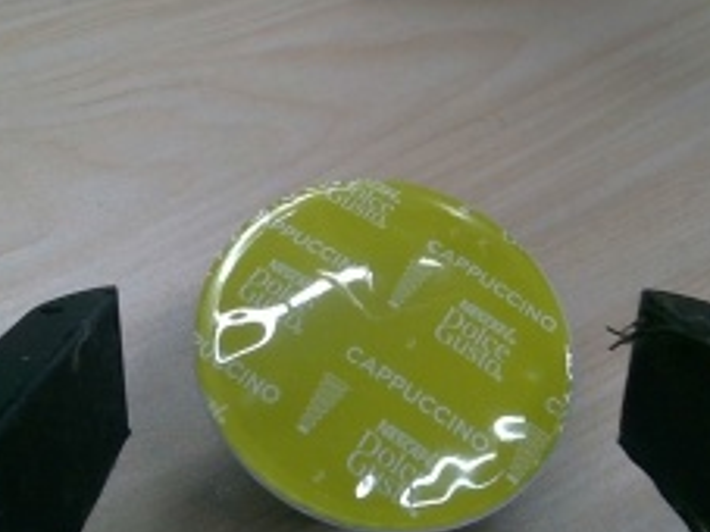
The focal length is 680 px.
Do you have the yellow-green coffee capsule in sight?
yes

